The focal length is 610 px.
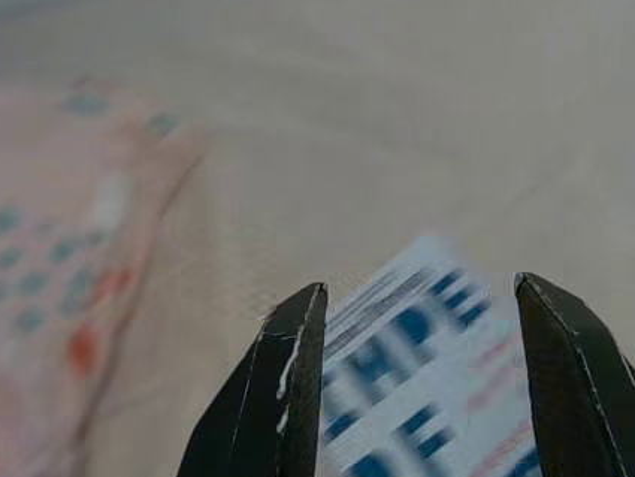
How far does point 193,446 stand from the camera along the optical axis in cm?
7.6

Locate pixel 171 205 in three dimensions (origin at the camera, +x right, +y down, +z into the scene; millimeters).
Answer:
(-123, -28, 534)

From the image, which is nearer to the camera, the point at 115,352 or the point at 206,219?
the point at 115,352

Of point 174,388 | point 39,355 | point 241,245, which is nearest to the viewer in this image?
point 39,355

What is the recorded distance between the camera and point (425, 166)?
507mm

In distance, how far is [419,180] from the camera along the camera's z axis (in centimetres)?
49.8

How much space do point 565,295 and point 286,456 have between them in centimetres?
5.3

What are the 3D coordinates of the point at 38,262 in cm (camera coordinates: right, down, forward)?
(-16.6, 1.4, 38.5)

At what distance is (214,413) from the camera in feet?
0.262

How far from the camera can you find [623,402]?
0.245 feet

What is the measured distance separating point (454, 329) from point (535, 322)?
0.892 feet

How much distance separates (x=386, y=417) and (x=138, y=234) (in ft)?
0.752

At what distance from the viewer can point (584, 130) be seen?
0.494m

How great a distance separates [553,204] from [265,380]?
0.416 m

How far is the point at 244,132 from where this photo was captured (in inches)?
22.82

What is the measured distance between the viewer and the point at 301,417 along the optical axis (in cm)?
8.6

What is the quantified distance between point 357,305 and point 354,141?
191mm

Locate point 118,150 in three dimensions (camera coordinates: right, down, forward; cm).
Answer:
(-15.0, -6.7, 47.6)

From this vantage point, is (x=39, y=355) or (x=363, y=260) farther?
(x=363, y=260)

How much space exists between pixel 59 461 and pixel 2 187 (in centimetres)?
17.5

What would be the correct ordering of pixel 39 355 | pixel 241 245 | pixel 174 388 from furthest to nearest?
1. pixel 241 245
2. pixel 174 388
3. pixel 39 355

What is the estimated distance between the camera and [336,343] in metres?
0.395

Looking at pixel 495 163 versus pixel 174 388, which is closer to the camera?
pixel 174 388
